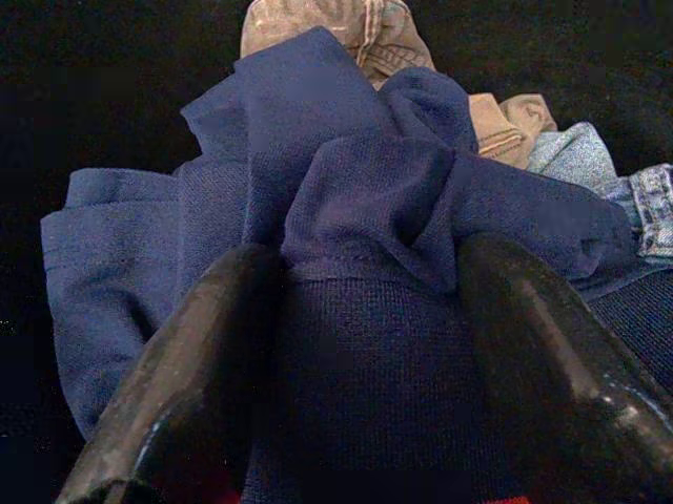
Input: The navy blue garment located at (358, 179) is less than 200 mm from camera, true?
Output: Yes.
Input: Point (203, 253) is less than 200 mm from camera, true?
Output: Yes.
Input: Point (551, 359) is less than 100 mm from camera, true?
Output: Yes.
